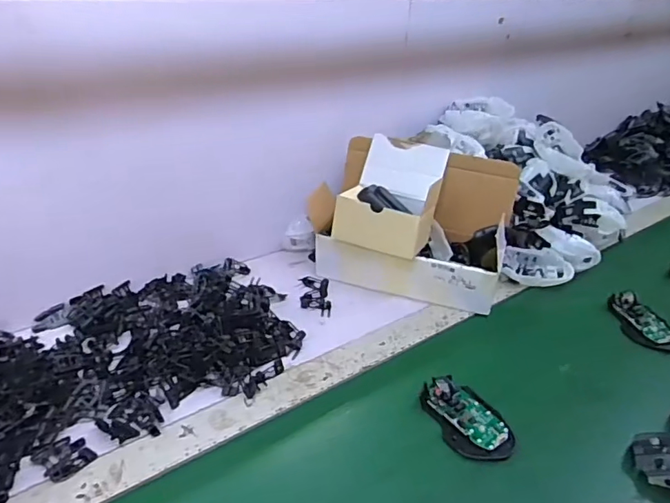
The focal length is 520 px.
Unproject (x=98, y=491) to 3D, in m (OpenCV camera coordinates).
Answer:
(-0.214, 0.219, 0.485)

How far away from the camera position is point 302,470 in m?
0.497

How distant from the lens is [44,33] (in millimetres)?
590

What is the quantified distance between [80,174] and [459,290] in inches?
20.05

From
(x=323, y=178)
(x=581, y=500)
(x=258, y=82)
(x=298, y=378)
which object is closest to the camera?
(x=581, y=500)

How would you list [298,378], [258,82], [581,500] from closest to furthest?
[581,500], [298,378], [258,82]

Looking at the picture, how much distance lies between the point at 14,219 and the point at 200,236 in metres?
0.218

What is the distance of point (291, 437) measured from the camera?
1.768ft

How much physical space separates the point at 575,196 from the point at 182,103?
26.06 inches

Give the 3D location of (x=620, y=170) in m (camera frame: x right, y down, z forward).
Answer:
(0.719, -0.203, 1.253)

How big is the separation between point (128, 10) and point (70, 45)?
0.075 m

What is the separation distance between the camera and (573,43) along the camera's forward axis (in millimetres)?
1319

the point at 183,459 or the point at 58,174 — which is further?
the point at 58,174

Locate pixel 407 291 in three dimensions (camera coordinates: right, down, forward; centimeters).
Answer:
(10.6, 5.8, 74.5)

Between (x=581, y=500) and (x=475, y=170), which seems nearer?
(x=581, y=500)

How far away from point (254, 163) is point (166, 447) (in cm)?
40.3

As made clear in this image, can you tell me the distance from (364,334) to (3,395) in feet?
1.303

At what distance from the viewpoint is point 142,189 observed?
704mm

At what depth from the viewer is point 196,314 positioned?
0.668 meters

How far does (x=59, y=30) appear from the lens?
0.595 m

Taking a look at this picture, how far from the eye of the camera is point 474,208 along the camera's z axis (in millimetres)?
752

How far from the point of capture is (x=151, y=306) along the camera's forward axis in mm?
698
